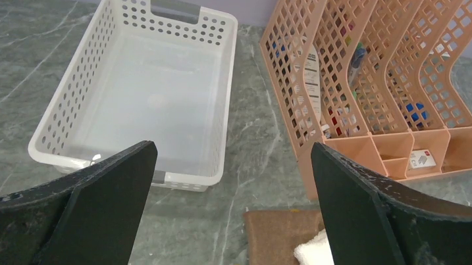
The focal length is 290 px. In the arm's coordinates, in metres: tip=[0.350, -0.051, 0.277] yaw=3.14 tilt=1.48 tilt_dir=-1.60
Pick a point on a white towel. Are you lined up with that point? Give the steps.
White towel: pixel (311, 252)
Where the gripper would land if lowered vertically: (188, 239)
Gap right in the image ≈ 0.142 m
Gap up in the image ≈ -0.018 m
Image right, in the arm's axes = (cos(yaw), sin(yaw)) = (cos(3.14), sin(3.14)) = (-1.000, 0.002)
Image up, in the arm's axes = (-sin(yaw), cos(yaw)) = (-0.002, -1.000)
Move = gap right × image right + gap up × image up = 0.142 × (-1.000, 0.002) + (-0.018) × (-0.002, -1.000) = (-0.142, 0.018) m
New position = tip + move = (0.350, -0.051) + (-0.142, 0.018) = (0.208, -0.033) m
Distance to move = √((-0.142)² + 0.018²) = 0.143 m
Lined up (within 0.02 m)? 0.143 ≥ 0.02, so no
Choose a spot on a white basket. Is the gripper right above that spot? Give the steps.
White basket: pixel (145, 87)
Where the gripper would land if lowered vertically: (188, 239)
Gap right in the image ≈ -0.096 m
Gap up in the image ≈ 0.225 m
Image right, in the arm's axes = (cos(yaw), sin(yaw)) = (cos(3.14), sin(3.14)) = (-1.000, 0.002)
Image up, in the arm's axes = (-sin(yaw), cos(yaw)) = (-0.002, -1.000)
Move = gap right × image right + gap up × image up = -0.096 × (-1.000, 0.002) + 0.225 × (-0.002, -1.000) = (0.096, -0.225) m
New position = tip + move = (0.350, -0.051) + (0.096, -0.225) = (0.446, -0.276) m
Distance to move = √(0.096² + (-0.225)²) = 0.245 m
Lined up (within 0.02 m)? 0.245 ≥ 0.02, so no
